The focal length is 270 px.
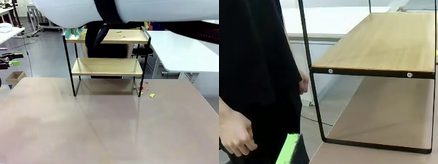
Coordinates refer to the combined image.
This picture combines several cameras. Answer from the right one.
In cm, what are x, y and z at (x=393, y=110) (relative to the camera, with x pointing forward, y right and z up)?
(57.6, 14.3, -6.5)

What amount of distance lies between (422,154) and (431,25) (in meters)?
0.309

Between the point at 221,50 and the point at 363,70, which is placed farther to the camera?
the point at 221,50

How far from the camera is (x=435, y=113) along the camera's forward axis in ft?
1.768

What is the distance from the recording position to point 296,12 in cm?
172.2

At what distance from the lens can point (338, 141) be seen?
1.641 ft

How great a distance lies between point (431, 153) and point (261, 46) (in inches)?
18.71

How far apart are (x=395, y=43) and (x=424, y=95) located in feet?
0.620

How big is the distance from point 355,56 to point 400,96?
22.5cm

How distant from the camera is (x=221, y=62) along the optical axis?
0.603 metres

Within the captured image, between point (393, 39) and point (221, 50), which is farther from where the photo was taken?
point (221, 50)

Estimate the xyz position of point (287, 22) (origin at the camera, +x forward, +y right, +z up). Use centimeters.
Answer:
(149.5, -24.1, 33.8)

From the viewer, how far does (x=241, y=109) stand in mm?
664

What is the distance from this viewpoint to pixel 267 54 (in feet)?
2.340

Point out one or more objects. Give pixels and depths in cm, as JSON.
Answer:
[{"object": "shelf", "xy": [378, 41], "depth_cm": 51.4}]

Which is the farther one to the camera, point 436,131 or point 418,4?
point 418,4

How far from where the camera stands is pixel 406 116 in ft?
1.797

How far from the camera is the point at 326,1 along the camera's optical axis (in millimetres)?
2450
